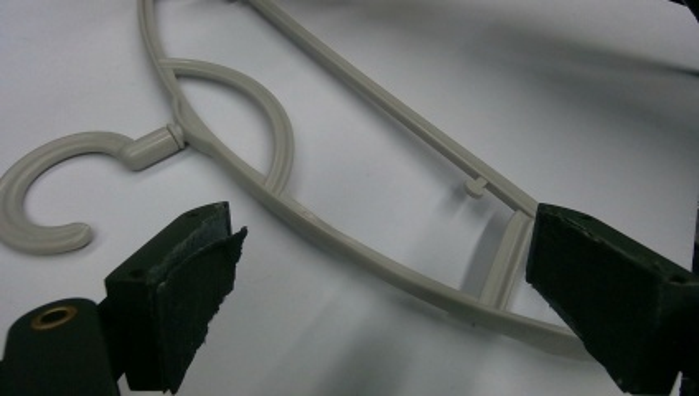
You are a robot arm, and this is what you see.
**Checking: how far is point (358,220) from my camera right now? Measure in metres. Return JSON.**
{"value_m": 0.177}

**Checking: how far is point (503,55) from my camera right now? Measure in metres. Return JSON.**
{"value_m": 0.275}

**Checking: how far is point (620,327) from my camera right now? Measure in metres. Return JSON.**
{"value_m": 0.071}

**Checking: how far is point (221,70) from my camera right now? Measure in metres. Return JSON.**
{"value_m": 0.225}

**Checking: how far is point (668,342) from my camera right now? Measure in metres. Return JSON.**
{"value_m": 0.065}

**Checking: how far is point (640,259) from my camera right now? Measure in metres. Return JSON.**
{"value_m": 0.068}

